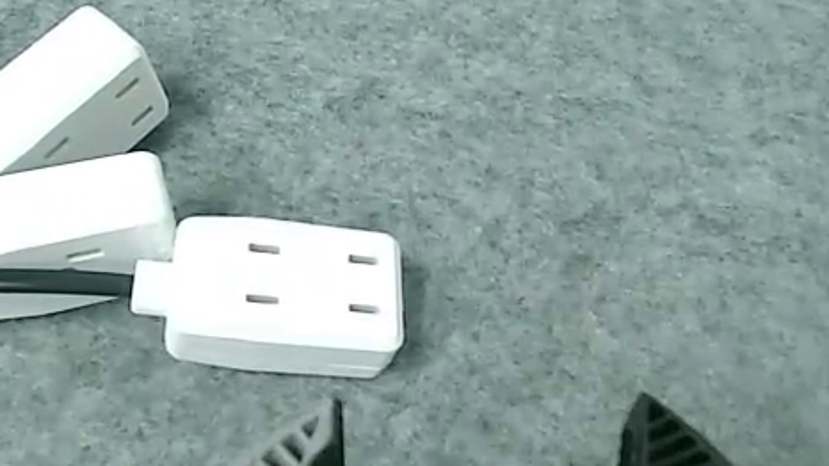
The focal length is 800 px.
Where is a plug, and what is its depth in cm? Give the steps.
Location: (257, 292)
Edge pixels: (134, 287), (401, 304)
Size in pixels = √((401 − 134)² + (304 − 287)²) = 268 px
Actual size ≈ 5.8 cm
Distance from the camera = focal length × actual size / size in pixels = 800 × 5.8 / 268 = 17.3 cm
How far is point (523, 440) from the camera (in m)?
0.19
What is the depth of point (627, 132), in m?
0.24
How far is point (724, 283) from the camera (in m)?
0.21
